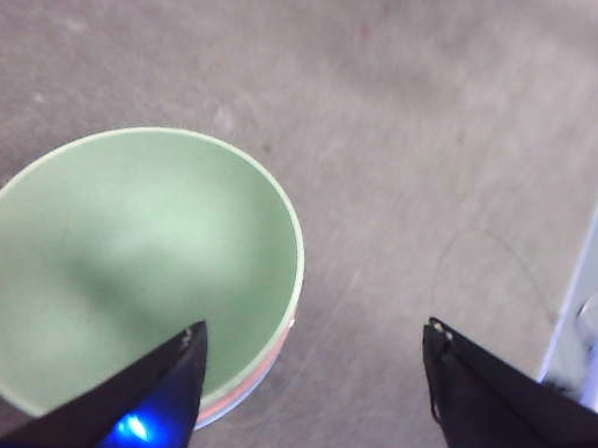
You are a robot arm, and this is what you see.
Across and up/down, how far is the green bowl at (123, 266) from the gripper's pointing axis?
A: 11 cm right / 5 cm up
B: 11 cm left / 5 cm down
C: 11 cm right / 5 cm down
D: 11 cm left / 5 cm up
B
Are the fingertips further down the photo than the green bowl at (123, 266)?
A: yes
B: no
A
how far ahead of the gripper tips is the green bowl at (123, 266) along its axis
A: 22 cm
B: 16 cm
B
